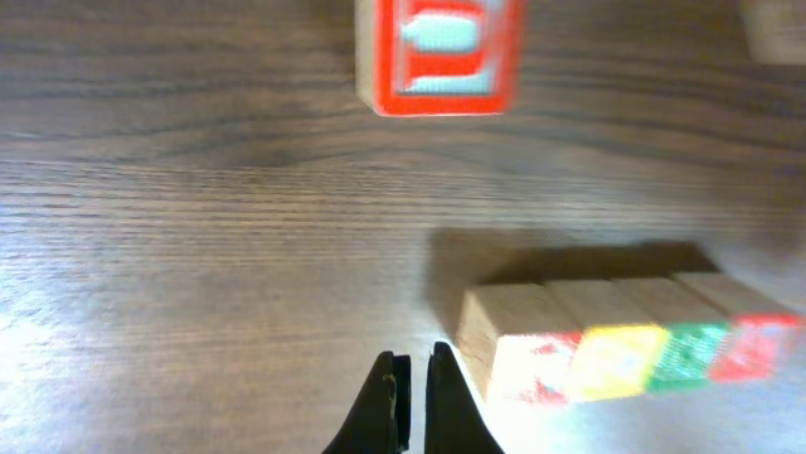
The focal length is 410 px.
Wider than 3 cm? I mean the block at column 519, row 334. yes
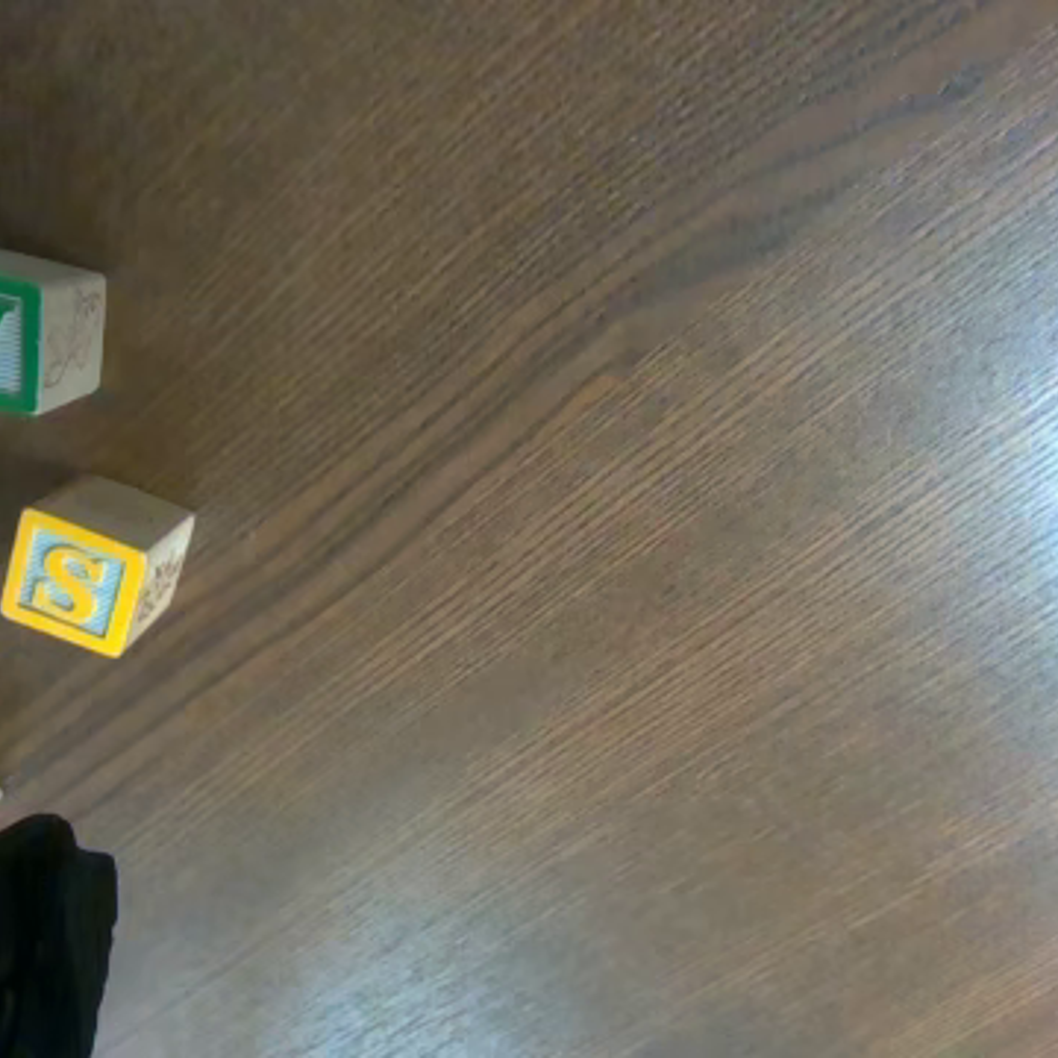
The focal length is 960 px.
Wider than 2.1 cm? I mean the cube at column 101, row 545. yes
